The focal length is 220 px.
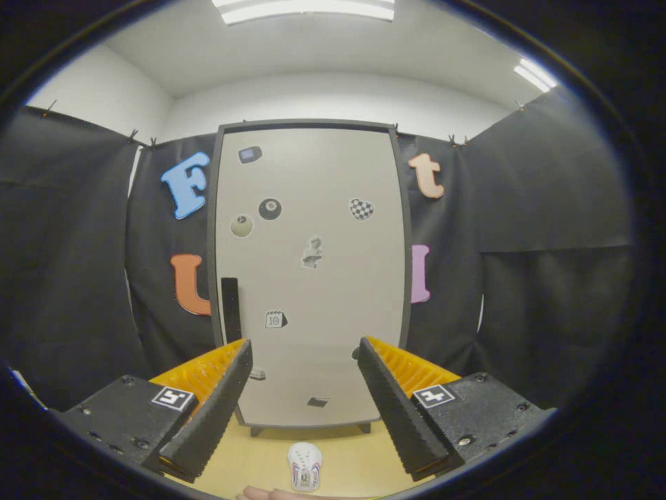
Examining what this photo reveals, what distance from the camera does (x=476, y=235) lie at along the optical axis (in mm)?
926

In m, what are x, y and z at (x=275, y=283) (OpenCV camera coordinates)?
(-0.107, 0.073, 0.409)

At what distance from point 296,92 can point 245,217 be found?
59.40 inches

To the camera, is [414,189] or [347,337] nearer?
[347,337]

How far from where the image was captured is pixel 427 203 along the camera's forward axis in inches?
44.77

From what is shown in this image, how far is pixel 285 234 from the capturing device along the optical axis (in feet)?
1.361

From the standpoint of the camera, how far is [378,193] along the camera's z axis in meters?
0.434

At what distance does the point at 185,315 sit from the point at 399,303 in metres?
1.000

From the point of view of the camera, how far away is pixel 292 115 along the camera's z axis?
1.196 m

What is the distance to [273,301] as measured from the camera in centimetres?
40.7

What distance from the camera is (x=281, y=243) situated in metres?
0.414

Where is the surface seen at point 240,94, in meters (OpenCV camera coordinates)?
(-0.643, -1.406, 1.196)

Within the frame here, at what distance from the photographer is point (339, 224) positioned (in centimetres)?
42.5

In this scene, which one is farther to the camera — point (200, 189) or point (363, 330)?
point (200, 189)

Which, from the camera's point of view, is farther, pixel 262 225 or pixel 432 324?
pixel 432 324

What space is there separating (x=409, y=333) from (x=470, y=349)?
39.5 cm

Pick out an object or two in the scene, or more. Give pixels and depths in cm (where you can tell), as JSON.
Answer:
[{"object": "dark vertical handle", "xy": [230, 310], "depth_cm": 38.5}, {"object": "light wooden floor", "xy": [264, 458]}, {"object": "tall shoe cabinet", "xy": [309, 278], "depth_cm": 41.6}, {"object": "white shoe", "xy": [305, 467]}]

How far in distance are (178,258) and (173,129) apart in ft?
3.997
